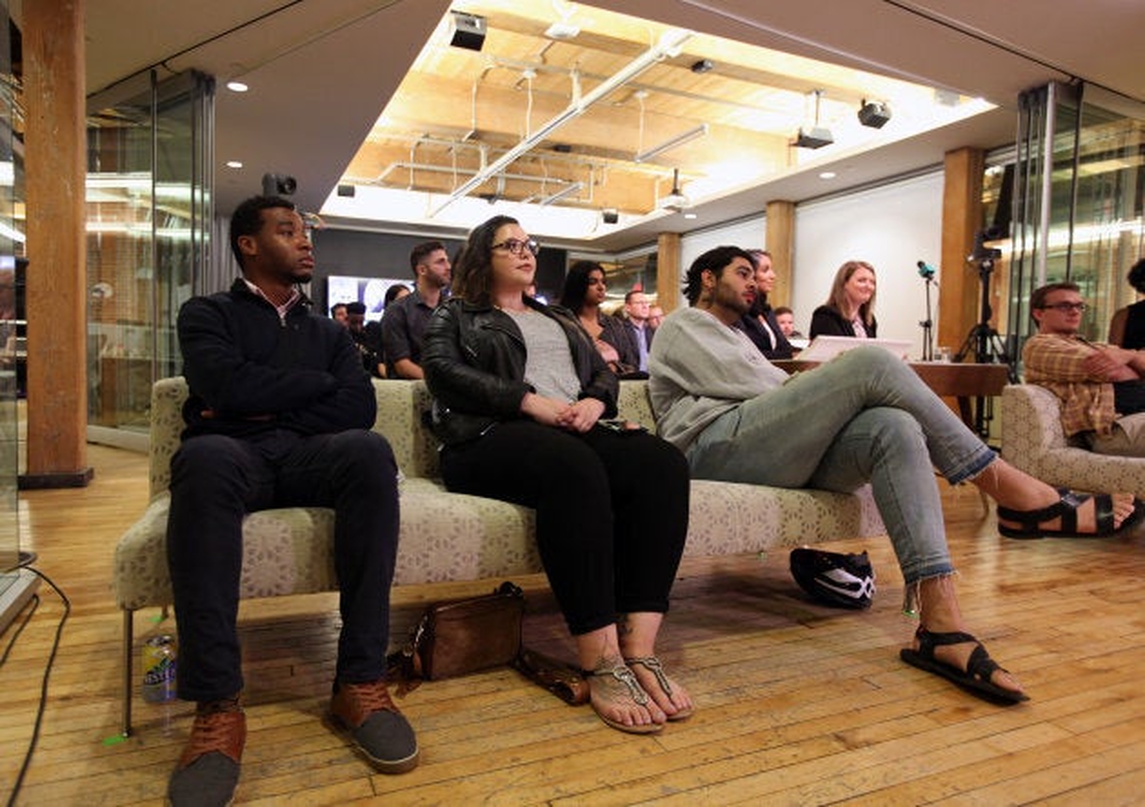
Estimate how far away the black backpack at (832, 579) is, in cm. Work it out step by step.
Edge pixels: (792, 577), (875, 577)
True size ≈ 24.2 cm
Apparent size = 875 − 792 = 83 px
Focal length ≈ 810 px
Distance = focal length × true size / apparent size = 810 × 24.2 / 83 = 236.2 cm
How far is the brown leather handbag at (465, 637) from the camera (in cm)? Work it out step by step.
Edge pixels: (390, 657), (523, 620)
True size ≈ 30.3 cm
Apparent size = √((523 − 390)² + (657 − 620)²) = 138 px
Distance = focal length × true size / apparent size = 810 × 30.3 / 138 = 177.8 cm
